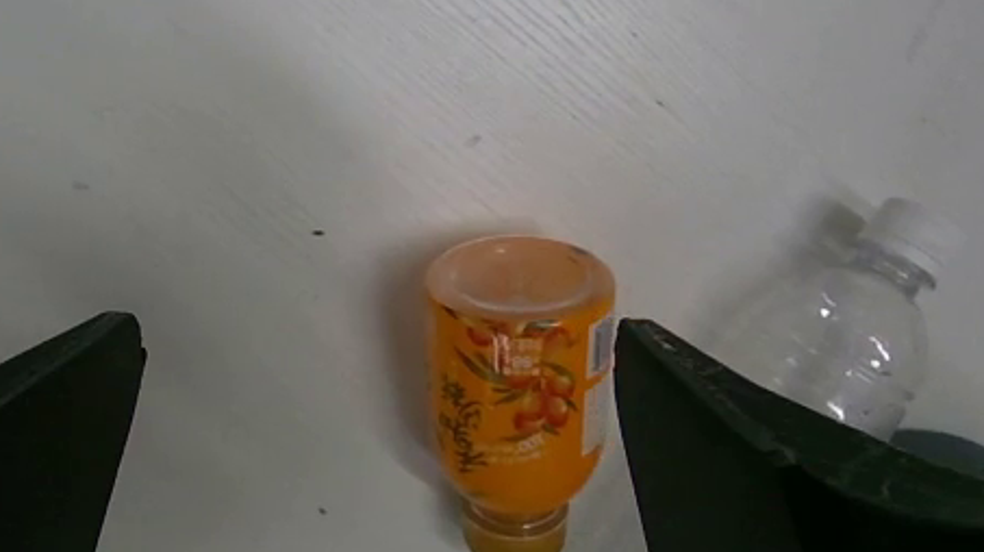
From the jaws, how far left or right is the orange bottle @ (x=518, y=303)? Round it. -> 0.04 m right
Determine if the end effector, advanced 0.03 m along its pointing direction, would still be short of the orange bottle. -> yep
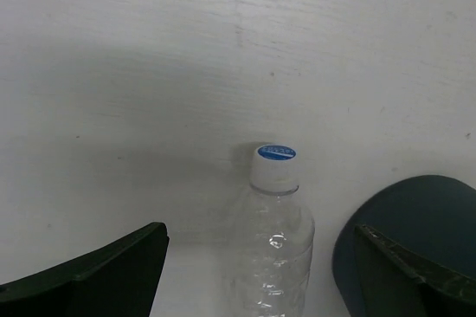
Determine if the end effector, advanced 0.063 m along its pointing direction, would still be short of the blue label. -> yep
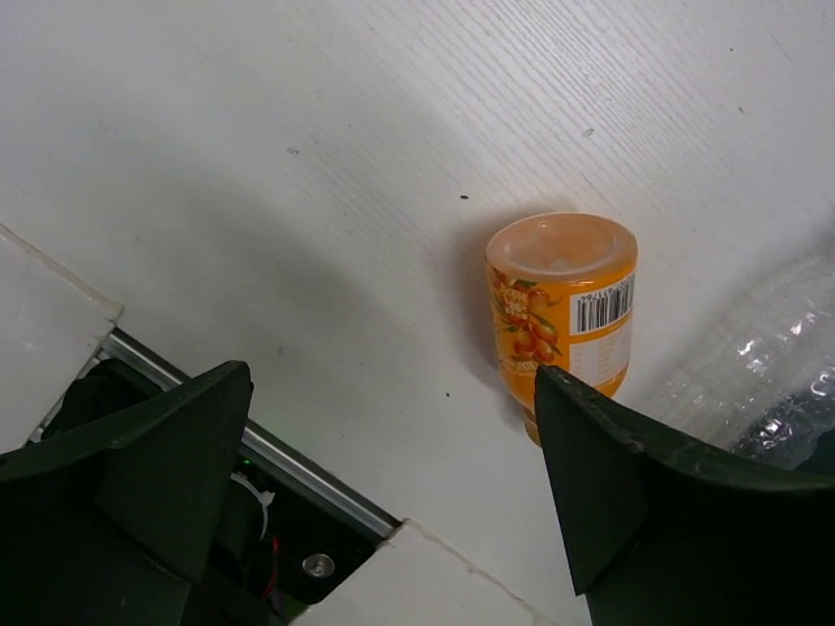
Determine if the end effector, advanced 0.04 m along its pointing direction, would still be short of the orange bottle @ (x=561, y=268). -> yep
